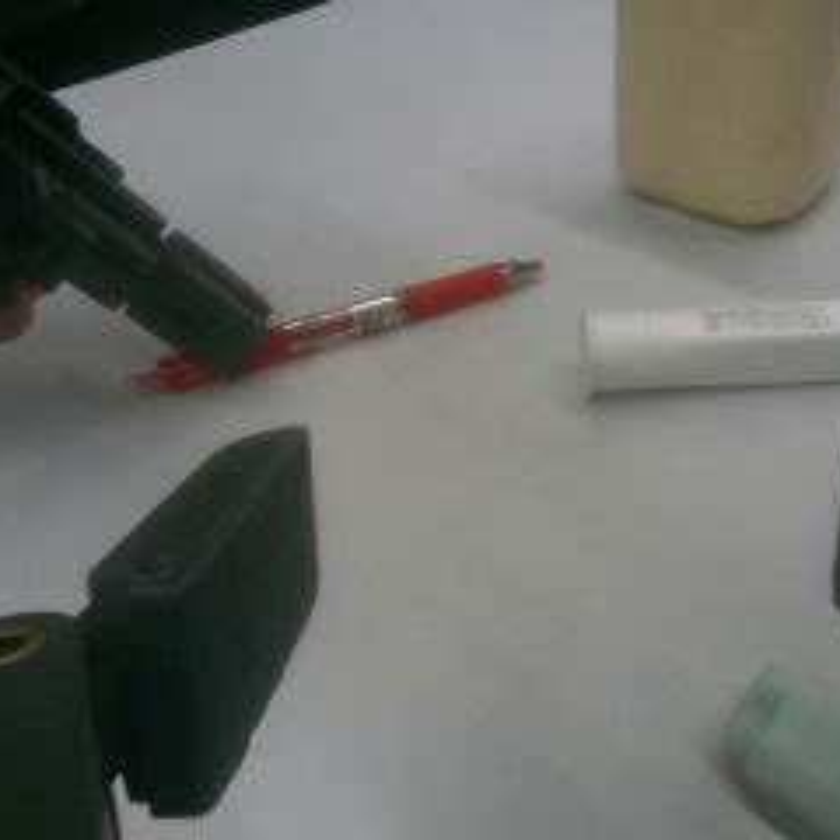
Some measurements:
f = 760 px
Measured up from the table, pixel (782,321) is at 2.1 centimeters.
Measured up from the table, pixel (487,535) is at 0.0 centimeters.
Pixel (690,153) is 3.0 centimeters above the table.
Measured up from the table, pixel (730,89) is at 5.7 centimeters.
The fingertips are 8.1 centimeters off the table.
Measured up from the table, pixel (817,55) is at 7.0 centimeters.
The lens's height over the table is 16.5 centimeters.
